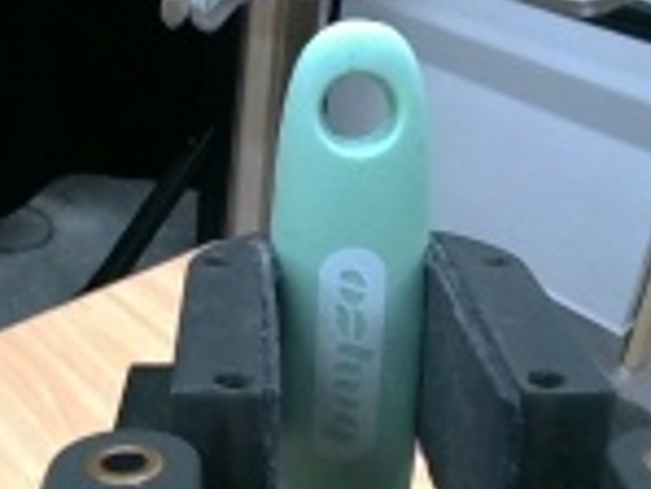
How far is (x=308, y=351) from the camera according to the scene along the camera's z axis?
0.107 metres

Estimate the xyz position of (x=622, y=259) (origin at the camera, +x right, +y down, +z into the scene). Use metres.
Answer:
(0.496, 0.026, 1.633)

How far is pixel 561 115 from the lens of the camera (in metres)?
1.617

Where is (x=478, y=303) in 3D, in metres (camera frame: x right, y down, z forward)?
(0.014, 0.006, 0.090)

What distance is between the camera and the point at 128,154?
210.7cm

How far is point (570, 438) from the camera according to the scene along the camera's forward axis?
7.5cm

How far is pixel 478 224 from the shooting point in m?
1.806

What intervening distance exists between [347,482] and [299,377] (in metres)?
0.016

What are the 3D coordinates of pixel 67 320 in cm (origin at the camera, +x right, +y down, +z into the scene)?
(-19.6, 5.8, 70.8)

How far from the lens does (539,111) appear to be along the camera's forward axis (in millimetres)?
1645

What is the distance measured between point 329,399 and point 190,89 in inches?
82.27

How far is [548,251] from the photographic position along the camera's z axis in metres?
1.723

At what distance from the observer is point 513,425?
7.5 centimetres

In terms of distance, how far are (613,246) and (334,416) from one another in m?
1.596

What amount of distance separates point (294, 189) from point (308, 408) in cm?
2.7

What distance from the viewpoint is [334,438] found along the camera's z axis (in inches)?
4.42

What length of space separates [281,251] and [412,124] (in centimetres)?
2.0
